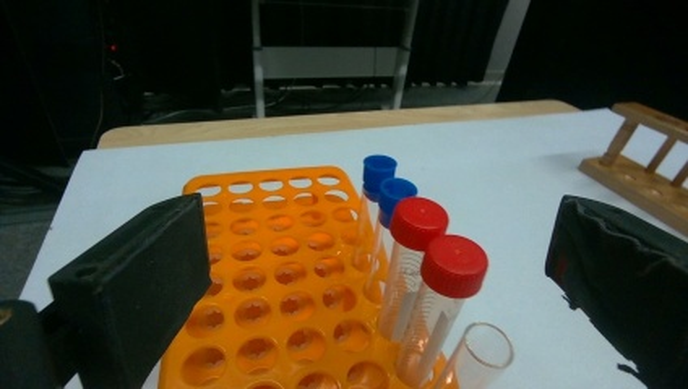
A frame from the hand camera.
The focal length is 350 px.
the orange plastic tube rack at (268, 268) depth (from camera): 7.9 inches
pixel (47, 190) depth (from camera): 45.0 inches
pixel (448, 85) depth (from camera): 100.8 inches
pixel (288, 284) depth (from camera): 7.6 inches
pixel (534, 237) depth (from camera): 12.6 inches
pixel (275, 310) depth (from camera): 7.0 inches
